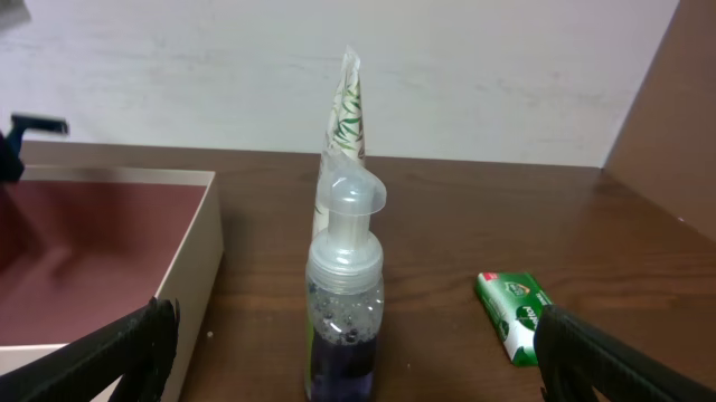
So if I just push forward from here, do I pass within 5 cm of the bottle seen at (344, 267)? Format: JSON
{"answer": true}
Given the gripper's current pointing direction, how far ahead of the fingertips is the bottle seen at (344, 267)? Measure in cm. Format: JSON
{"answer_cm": 8.1}
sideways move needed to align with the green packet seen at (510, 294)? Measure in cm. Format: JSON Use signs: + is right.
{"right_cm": 13.7}
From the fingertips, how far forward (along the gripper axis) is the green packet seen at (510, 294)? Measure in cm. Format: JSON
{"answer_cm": 18.6}
